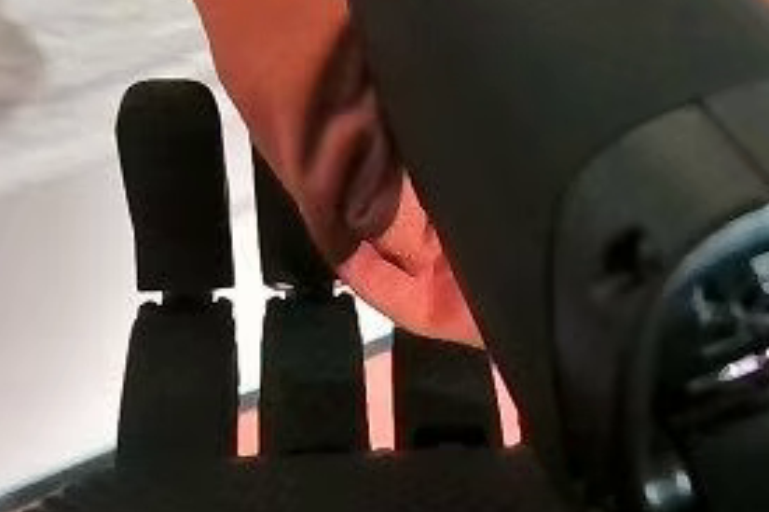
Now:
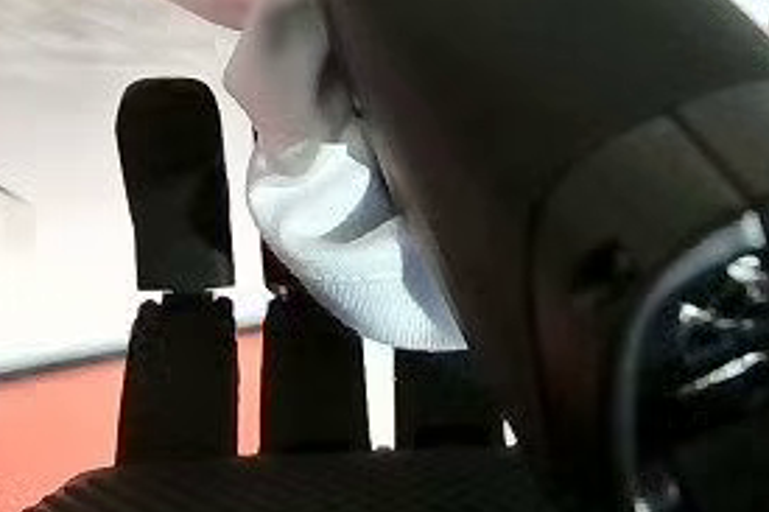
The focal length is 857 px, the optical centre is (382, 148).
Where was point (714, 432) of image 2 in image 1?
on the gripper
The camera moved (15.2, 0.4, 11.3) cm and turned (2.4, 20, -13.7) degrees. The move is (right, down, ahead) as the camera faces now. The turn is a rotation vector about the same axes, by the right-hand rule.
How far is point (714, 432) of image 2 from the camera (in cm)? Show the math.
Match in image 1: it moves with the camera, so can't triangulate
Estimated depth ≈ 5.2 cm
